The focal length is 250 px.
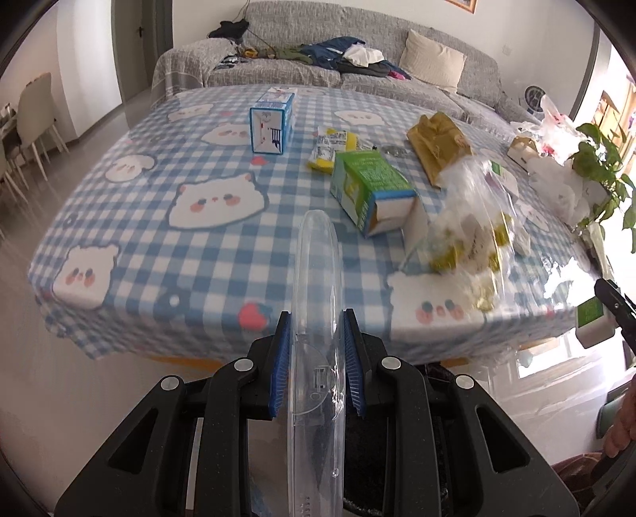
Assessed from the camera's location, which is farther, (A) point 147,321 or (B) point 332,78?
(B) point 332,78

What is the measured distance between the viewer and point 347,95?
0.49 metres

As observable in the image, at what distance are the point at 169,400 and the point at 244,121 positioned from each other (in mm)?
406

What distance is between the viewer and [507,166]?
420mm

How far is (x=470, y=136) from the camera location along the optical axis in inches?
18.89

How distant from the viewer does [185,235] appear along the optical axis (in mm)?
201

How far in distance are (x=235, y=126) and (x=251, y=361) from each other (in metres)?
0.37

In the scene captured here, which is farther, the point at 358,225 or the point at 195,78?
the point at 195,78

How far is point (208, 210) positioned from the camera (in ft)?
0.72

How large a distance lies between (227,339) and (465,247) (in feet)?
0.68

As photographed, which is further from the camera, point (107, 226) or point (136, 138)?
point (136, 138)

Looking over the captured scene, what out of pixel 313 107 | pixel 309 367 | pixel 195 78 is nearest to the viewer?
pixel 309 367

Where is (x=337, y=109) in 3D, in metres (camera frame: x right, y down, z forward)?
(0.042, -0.297, 0.414)

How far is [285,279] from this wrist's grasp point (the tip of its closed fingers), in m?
0.06

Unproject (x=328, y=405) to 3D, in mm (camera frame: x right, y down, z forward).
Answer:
(7, 73, 108)

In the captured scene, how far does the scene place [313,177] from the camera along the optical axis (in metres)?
0.27

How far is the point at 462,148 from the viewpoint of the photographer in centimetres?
24.6

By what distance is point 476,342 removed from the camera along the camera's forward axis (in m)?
0.21

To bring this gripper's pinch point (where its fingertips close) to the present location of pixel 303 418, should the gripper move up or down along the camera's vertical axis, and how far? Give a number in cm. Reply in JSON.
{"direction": "down", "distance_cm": 4.4}

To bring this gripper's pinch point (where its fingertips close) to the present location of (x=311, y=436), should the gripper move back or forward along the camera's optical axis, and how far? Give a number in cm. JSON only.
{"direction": "back", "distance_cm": 3.2}

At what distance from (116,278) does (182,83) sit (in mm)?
1143

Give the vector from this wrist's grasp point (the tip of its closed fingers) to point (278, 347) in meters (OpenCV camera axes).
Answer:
(-0.014, -0.002, -0.043)

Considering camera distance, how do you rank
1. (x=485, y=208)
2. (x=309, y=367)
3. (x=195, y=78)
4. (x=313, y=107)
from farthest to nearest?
(x=195, y=78)
(x=313, y=107)
(x=485, y=208)
(x=309, y=367)

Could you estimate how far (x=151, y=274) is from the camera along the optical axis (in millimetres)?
173

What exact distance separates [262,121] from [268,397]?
280mm

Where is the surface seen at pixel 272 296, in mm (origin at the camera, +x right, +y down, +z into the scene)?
(-32, 26, 177)

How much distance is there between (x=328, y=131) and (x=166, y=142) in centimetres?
25.4
